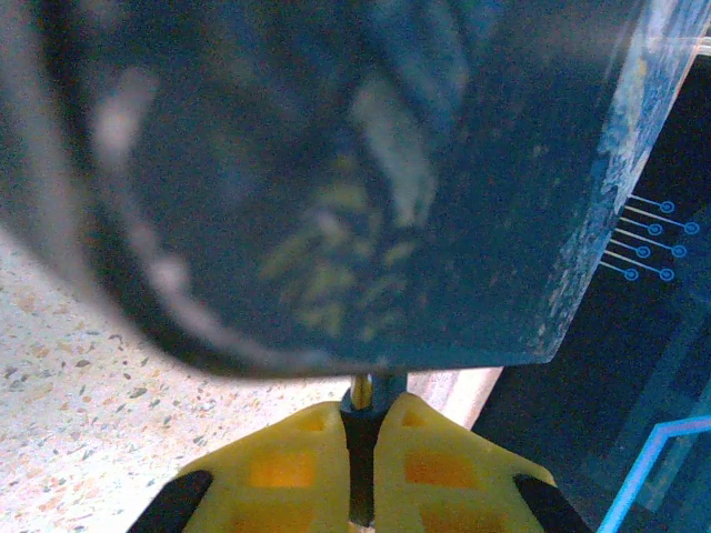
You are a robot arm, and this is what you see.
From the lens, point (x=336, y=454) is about 6.8 cm away.
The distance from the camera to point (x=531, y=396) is 66.0 cm.
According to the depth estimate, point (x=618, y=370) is 61.7 cm from the camera.
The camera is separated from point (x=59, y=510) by 11.3 cm.
